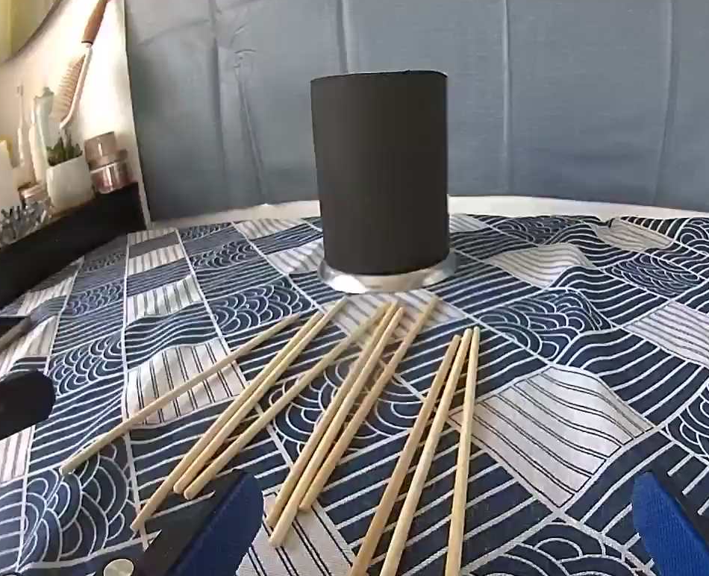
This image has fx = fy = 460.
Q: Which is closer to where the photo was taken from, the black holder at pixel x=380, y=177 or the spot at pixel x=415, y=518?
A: The spot at pixel x=415, y=518
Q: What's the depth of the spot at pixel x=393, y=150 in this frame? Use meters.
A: 0.317m
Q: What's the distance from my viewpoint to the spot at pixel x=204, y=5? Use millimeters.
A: 570mm
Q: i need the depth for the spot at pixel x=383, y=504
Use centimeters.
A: 16.2cm
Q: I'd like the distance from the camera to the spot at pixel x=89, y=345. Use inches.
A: 13.0in
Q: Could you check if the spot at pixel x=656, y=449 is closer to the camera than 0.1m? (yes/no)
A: No
